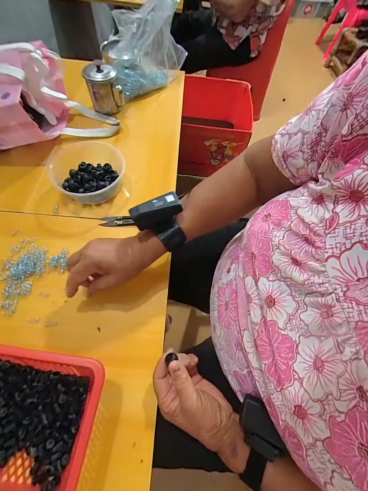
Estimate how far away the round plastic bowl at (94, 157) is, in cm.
44.1
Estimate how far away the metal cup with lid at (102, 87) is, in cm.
54.9
